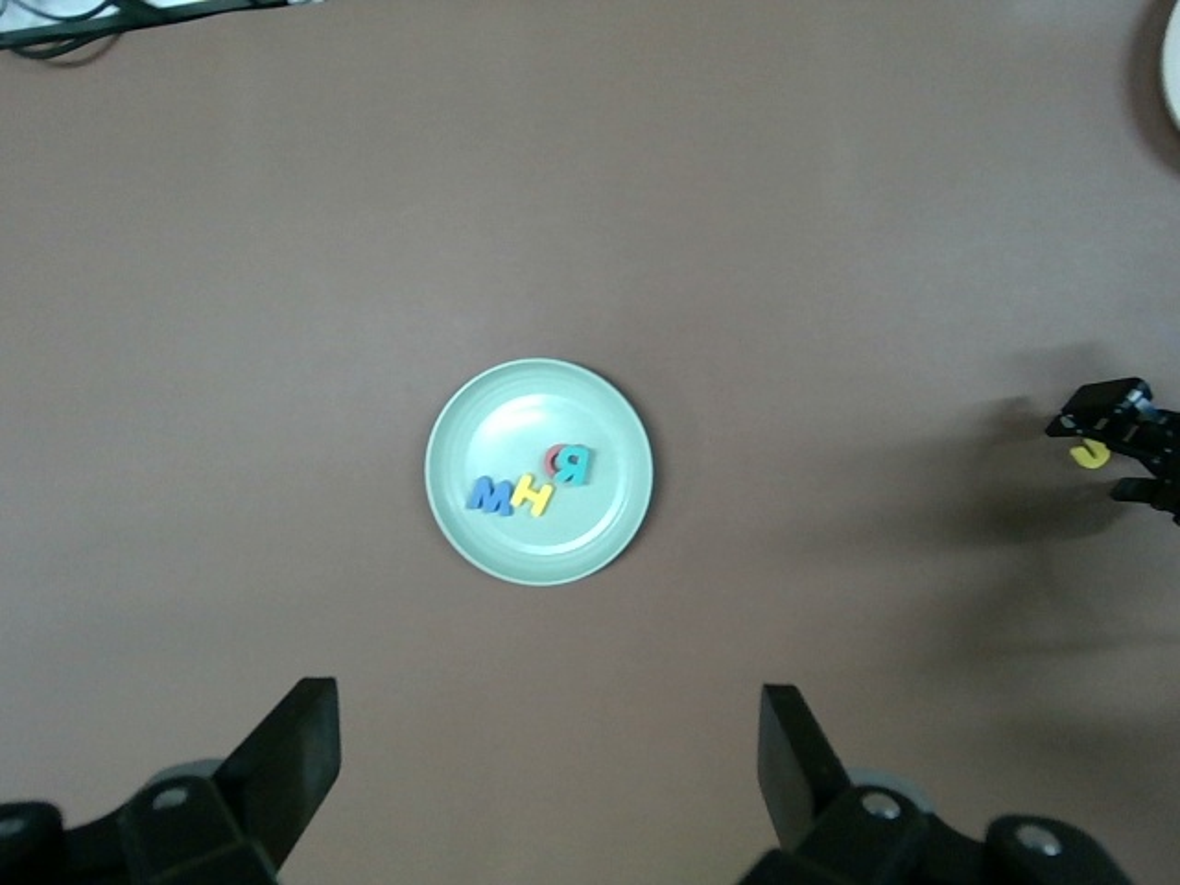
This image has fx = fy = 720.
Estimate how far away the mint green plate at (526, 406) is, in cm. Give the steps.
Real size ≈ 20.0 cm
Edges: (539, 358), (539, 585)
Apparent size = 585 − 358 = 227 px
Depth = focal length × real size / apparent size = 720 × 20.0 / 227 = 63.4 cm
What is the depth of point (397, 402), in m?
0.654
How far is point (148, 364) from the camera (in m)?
0.668
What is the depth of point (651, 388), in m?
0.635
